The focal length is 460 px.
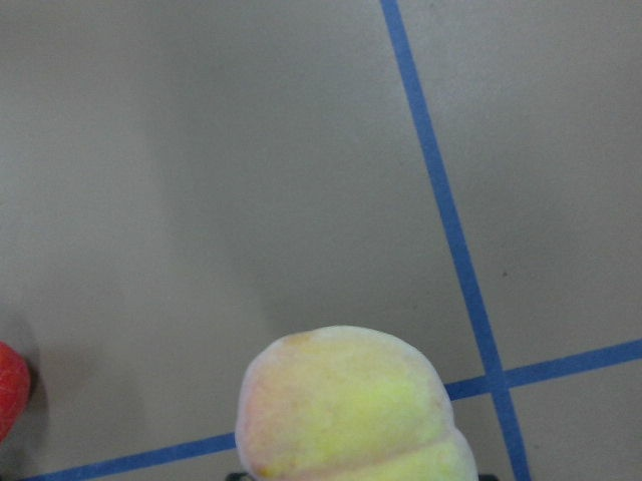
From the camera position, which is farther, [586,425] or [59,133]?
[59,133]

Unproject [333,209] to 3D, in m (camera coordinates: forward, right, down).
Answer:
(0.300, 0.008, -0.019)

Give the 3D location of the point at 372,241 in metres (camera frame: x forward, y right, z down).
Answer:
(0.293, 0.033, 0.001)

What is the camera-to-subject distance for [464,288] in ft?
0.913

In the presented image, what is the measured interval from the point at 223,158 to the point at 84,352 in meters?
0.172

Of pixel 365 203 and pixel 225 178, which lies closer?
pixel 365 203

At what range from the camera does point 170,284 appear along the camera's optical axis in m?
0.321

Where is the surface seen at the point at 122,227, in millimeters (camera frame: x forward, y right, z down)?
(333, -143, -8)

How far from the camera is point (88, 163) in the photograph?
344mm

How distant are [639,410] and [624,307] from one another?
0.185 feet

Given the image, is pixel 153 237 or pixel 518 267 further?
pixel 153 237

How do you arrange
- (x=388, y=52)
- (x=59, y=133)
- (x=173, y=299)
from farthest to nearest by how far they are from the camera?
(x=59, y=133) > (x=173, y=299) > (x=388, y=52)

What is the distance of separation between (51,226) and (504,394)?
13.16 inches

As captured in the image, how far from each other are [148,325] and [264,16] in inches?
9.03

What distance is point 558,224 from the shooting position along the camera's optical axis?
0.269 m

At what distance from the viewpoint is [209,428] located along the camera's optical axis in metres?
0.307

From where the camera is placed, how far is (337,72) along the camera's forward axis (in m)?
0.306

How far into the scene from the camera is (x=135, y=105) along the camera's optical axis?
1.112ft

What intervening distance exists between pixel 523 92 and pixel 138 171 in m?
0.262

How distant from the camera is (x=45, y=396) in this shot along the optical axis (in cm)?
33.8

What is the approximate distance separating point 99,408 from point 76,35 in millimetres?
281

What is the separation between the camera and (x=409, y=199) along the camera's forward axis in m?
0.289

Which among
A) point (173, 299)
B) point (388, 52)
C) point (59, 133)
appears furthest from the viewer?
point (59, 133)
